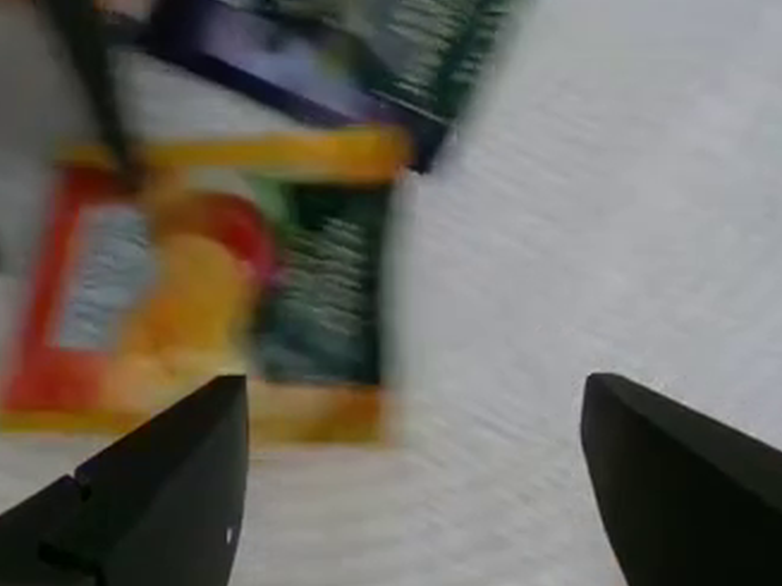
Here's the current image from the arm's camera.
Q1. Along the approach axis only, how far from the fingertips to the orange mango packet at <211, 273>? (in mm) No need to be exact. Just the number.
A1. 54

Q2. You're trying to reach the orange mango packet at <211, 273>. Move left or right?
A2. left

